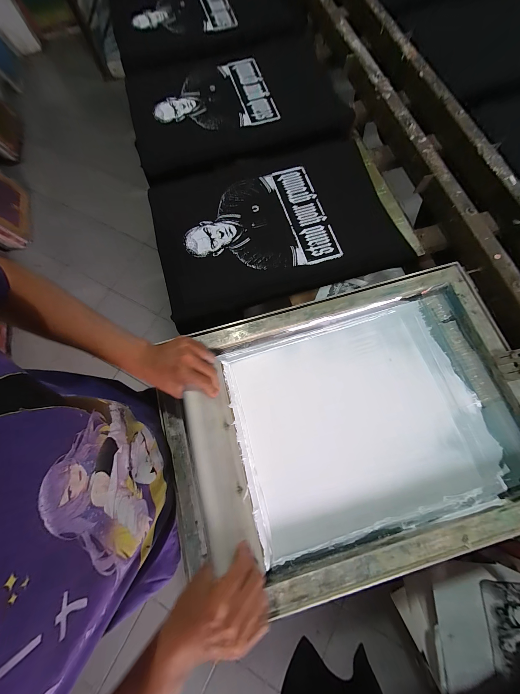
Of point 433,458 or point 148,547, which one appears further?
point 433,458

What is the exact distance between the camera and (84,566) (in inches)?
7.96

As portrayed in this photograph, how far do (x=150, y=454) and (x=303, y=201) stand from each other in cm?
64.9

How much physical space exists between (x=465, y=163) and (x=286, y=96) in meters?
0.74

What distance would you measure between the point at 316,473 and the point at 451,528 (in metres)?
0.22

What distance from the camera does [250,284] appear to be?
0.56 meters

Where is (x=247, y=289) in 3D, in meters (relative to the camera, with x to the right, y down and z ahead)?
(-0.028, -0.132, 0.556)

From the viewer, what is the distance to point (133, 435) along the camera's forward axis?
0.33 metres

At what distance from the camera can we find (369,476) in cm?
42.7

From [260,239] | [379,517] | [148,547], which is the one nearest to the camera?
[148,547]

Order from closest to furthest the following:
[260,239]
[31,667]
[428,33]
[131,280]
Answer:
[31,667] < [260,239] < [428,33] < [131,280]

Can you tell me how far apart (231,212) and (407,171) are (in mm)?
514

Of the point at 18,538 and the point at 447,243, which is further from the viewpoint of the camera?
the point at 447,243

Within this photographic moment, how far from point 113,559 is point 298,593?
11.60 inches

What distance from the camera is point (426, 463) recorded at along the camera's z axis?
42.8 centimetres

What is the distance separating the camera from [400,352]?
1.583 ft

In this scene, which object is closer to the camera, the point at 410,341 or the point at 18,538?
the point at 18,538

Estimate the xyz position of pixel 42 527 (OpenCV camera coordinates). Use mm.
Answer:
(-159, 132, 177)

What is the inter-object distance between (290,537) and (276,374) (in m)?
0.28

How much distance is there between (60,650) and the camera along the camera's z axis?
169 millimetres

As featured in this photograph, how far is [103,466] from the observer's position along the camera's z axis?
0.832 ft

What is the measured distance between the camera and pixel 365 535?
407 millimetres

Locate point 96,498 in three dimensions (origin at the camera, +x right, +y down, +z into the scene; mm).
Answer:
(-159, 147, 234)
